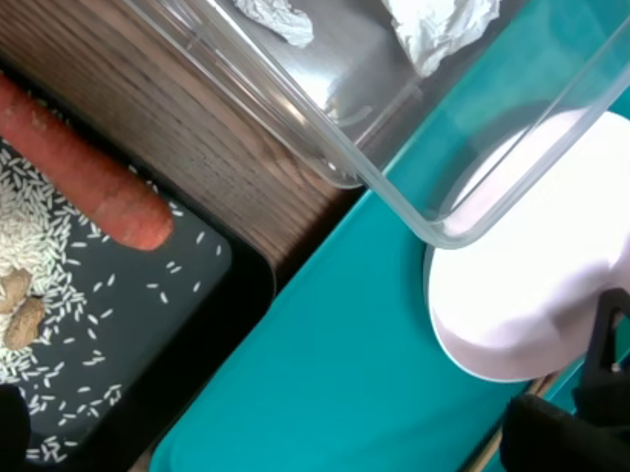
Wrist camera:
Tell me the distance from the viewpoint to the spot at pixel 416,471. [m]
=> 0.398
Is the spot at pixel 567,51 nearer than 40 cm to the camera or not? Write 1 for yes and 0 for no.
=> 1
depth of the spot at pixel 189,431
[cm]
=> 29.7
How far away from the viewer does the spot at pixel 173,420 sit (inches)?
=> 10.4
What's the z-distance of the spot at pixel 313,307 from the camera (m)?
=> 0.302
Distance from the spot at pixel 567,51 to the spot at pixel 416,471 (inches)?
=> 12.4
